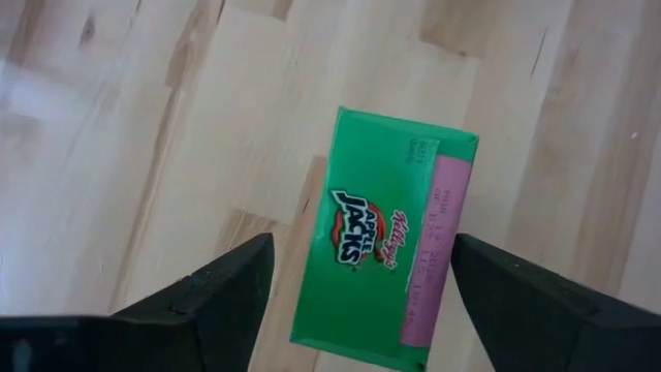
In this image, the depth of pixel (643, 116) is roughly 8.5 inches.
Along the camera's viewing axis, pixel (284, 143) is 8.6 inches out.
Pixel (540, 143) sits 8.5 inches from the camera.
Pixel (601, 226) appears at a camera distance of 8.4 inches.
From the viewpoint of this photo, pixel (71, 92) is 8.7 inches away.
